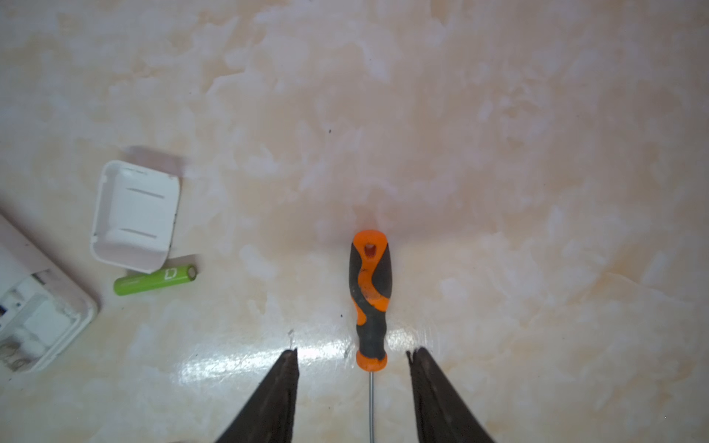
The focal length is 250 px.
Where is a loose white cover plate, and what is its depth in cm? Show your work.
Pixel: (134, 219)
Edges: (125, 267), (144, 166)
Apparent span = sqrt((144 - 125)^2 + (267 - 166)^2) = 103 px
Physical span: about 5.6 cm
Depth = focal length * physical span / apparent span = 250 * 5.6 / 103 = 13.6 cm
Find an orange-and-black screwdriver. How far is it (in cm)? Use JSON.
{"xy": [370, 295], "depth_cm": 13.8}
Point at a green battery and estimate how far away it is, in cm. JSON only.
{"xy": [155, 280], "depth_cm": 14.5}
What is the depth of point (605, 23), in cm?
15.8
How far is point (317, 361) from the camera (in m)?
0.165
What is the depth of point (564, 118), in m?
0.161
